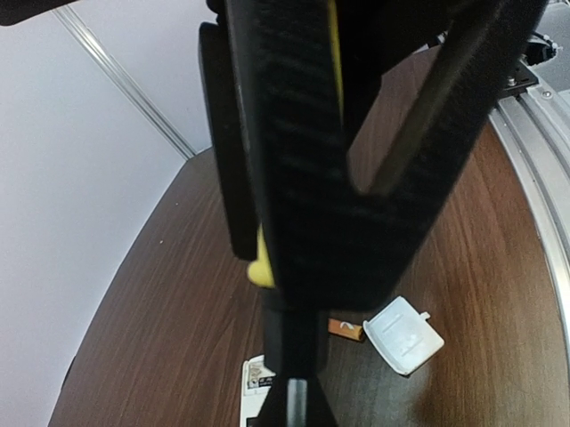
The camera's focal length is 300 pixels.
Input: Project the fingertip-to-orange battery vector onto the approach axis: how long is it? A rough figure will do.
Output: 9 centimetres.
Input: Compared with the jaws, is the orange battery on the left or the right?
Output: Right.
